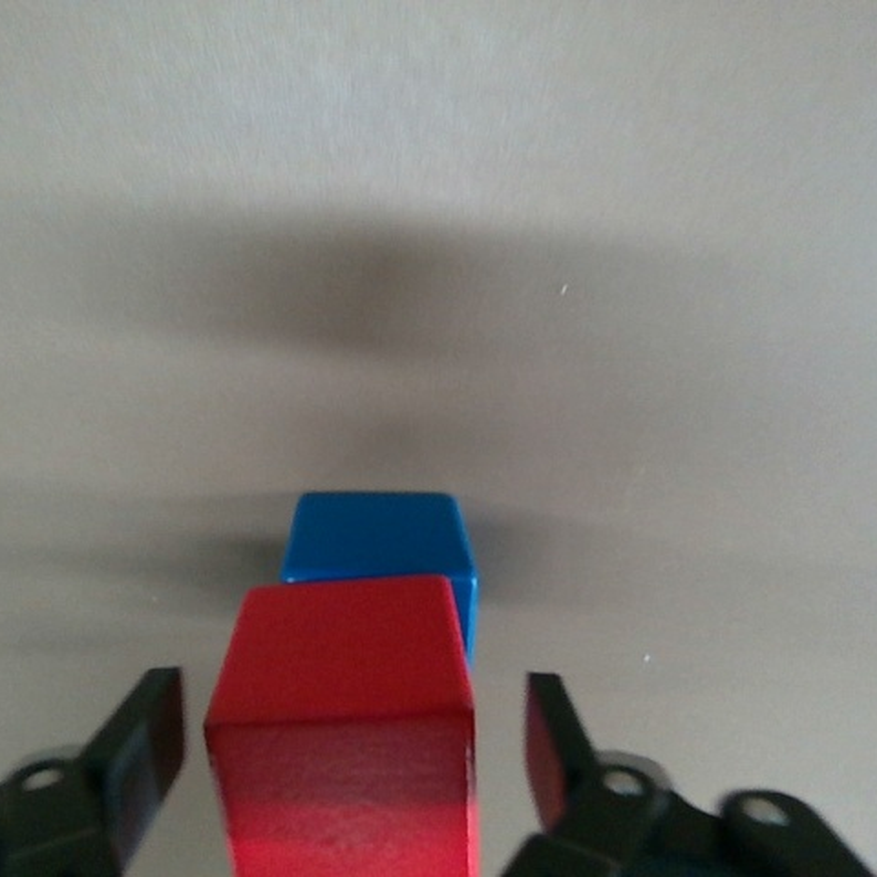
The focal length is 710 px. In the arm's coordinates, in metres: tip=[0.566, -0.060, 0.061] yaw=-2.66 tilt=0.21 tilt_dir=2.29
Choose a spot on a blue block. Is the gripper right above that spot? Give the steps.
Blue block: pixel (348, 534)
Spot straight below the gripper: (360, 698)
Gap right in the picture ≈ -0.002 m
Gap up in the picture ≈ 0.024 m
Picture right, in the arm's axes = (cos(yaw), sin(yaw)) = (cos(-2.66), sin(-2.66)) = (-0.886, -0.463)
Picture up, in the arm's axes = (-sin(yaw), cos(yaw)) = (0.463, -0.886)
Move = gap right * picture right + gap up * picture up = -0.002 * (-0.886, -0.463) + 0.024 * (0.463, -0.886) = (0.013, -0.020) m
Goal = tip + move = (0.566, -0.060) + (0.013, -0.020) = (0.579, -0.080) m
Length of the move = sqrt(0.013^2 + (-0.020)^2) = 0.024 m
Lined up (within 0.02 m)? 0.024 >= 0.02, so no
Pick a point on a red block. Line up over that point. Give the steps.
Red block: pixel (338, 729)
Spot straight below the gripper: (360, 698)
Gap right in the picture ≈ -0.003 m
Gap up in the picture ≈ 0.021 m, after correcting for the viewing angle (in raw pixels, the point is below the landing spot)
Picture right, in the arm's axes = (cos(yaw), sin(yaw)) = (cos(-2.66), sin(-2.66)) = (-0.886, -0.463)
Picture up, in the arm's axes = (-sin(yaw), cos(yaw)) = (0.463, -0.886)
Move = gap right * picture right + gap up * picture up = -0.003 * (-0.886, -0.463) + 0.021 * (0.463, -0.886) = (0.012, -0.017) m
Goal = tip + move = (0.566, -0.060) + (0.012, -0.017) = (0.578, -0.077) m
Length of the move = sqrt(0.012^2 + (-0.017)^2) = 0.021 m
Lined up already (within 0.02 m)? 0.021 >= 0.02, so no
